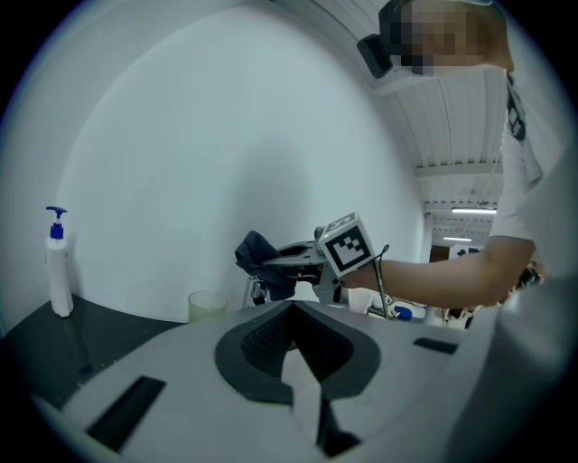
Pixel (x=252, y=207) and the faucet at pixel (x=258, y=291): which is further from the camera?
Pixel (x=252, y=207).
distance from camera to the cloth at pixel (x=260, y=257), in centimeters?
Roughly 24.9 centimeters.
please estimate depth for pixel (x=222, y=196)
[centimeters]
Roughly 30.2 centimeters.
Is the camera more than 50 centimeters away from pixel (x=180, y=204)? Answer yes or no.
No.
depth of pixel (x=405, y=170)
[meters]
Roughly 1.212 meters.
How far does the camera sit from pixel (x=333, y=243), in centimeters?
Roughly 18.3 centimeters.
